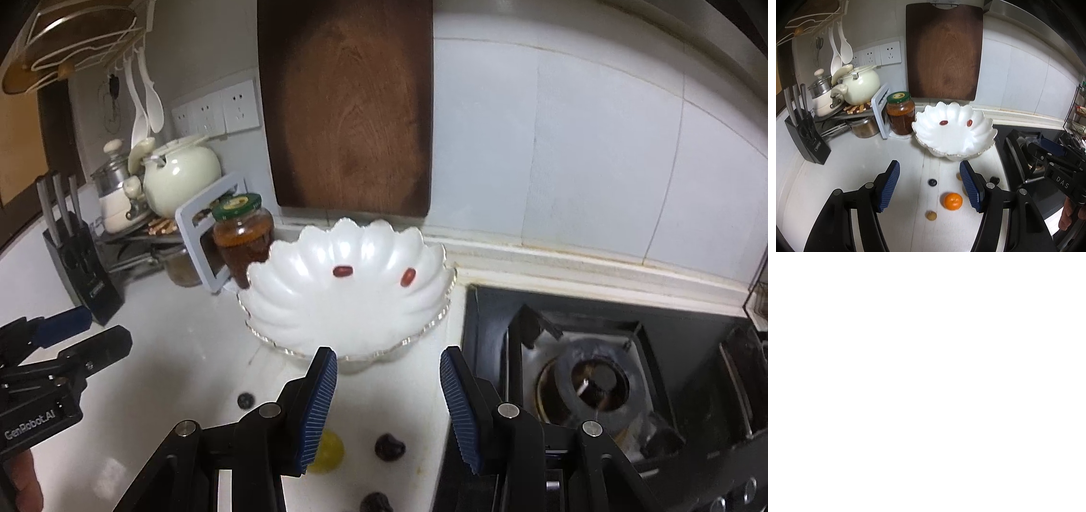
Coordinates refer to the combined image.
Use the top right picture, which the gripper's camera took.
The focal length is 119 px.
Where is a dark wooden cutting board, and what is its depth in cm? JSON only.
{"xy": [943, 50], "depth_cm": 34.0}
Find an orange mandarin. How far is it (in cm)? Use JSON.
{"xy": [953, 200], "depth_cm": 22.8}
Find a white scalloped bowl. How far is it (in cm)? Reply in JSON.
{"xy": [979, 135], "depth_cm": 41.2}
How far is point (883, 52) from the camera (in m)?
0.367
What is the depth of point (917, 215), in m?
0.230
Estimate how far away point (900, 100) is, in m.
0.352
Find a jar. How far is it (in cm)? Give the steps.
Location: (901, 113)
Endpoints: (886, 113), (915, 113)
Size in pixels = 915 - 886 = 29 px
Actual size ≈ 9.6 cm
Depth = focal length × actual size / size in pixels = 119 × 9.6 / 29 = 39.4 cm
